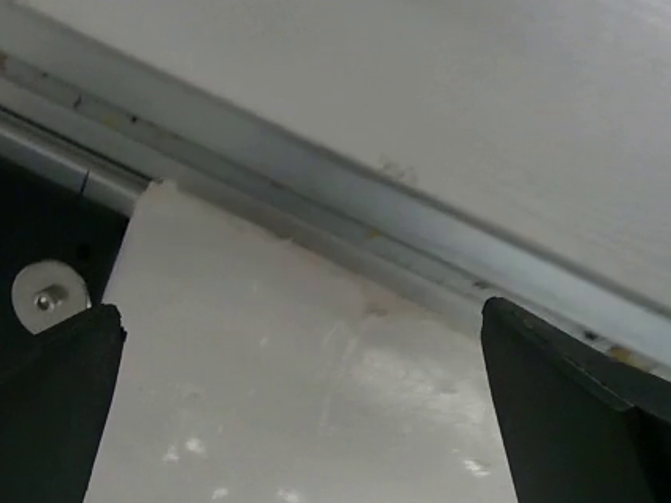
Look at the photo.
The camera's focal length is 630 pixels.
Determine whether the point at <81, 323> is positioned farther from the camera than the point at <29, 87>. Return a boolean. False
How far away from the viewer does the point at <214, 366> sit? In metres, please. 0.220 m.
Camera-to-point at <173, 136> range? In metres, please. 0.210 m.
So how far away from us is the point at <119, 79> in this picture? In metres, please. 0.207 m.
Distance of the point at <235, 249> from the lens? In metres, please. 0.209 m.
